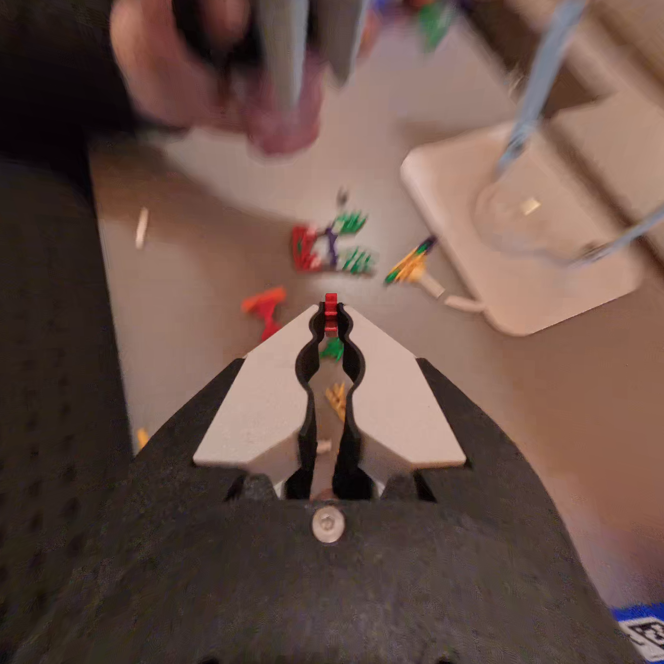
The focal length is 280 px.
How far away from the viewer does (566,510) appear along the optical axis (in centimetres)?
21.2

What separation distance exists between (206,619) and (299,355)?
0.214 ft

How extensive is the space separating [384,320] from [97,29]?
0.949 feet

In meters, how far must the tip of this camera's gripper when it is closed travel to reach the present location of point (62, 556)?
0.226

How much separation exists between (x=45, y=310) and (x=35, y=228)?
3.12 inches

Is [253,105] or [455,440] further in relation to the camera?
[253,105]

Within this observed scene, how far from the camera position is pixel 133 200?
272 mm

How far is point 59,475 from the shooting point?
0.603ft

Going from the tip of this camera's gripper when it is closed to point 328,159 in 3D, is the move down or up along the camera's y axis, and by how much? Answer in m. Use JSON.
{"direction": "up", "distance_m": 0.172}

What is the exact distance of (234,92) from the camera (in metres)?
0.160

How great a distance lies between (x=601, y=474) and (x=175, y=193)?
450 mm

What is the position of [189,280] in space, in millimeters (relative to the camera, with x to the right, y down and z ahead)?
(-128, -46, 251)

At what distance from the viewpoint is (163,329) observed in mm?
236

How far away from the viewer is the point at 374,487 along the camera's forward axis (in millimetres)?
209

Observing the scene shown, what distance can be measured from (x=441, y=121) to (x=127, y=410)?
0.435 metres

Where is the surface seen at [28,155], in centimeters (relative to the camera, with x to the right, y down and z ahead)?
(-28.0, -16.3, 25.7)

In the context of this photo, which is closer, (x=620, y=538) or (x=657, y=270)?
(x=620, y=538)

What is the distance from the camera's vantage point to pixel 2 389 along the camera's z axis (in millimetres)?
197

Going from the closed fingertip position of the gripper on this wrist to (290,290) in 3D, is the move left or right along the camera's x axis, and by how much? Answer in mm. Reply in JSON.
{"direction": "left", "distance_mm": 38}

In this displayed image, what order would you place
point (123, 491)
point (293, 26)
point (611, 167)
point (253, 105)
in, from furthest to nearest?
point (611, 167) > point (253, 105) > point (293, 26) > point (123, 491)

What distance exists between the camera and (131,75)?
19.1 cm

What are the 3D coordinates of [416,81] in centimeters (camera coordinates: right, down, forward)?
(10.5, -31.1, 34.6)

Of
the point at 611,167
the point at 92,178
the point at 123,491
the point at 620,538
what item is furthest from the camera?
the point at 611,167

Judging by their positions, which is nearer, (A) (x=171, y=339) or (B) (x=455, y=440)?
(B) (x=455, y=440)

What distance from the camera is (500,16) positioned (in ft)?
1.301

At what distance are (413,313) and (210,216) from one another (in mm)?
216

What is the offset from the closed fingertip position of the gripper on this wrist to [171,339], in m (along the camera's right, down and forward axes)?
(-0.135, 0.021, 0.082)
